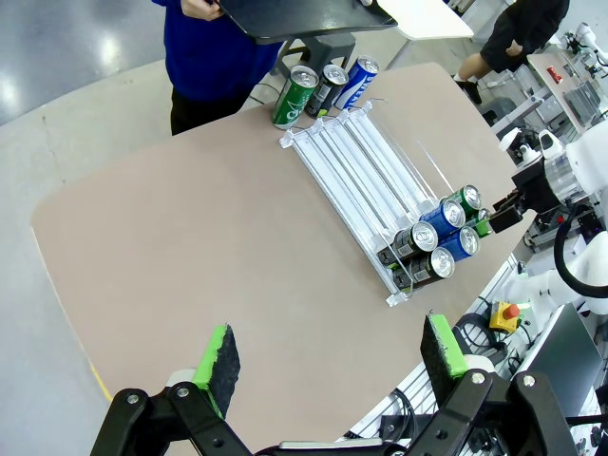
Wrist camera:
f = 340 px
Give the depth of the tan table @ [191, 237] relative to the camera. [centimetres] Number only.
53

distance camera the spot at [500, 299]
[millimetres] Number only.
920

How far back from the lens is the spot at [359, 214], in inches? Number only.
26

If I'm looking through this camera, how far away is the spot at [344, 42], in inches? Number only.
63

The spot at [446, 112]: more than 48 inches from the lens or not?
no

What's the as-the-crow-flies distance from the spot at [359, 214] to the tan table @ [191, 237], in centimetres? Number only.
31

